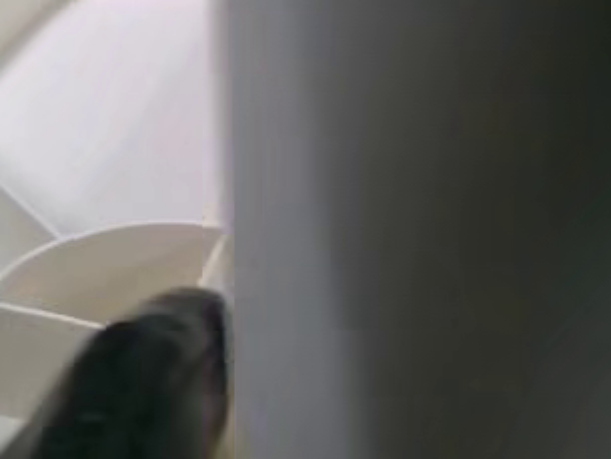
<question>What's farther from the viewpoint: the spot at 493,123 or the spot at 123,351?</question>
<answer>spot at 123,351</answer>
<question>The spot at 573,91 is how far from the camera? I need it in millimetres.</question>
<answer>52</answer>
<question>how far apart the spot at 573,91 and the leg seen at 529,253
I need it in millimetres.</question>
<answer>12</answer>
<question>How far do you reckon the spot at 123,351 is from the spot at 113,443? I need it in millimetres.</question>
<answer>11</answer>
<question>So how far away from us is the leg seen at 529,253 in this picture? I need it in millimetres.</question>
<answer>57</answer>
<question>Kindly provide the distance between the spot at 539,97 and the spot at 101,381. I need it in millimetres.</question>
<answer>44</answer>
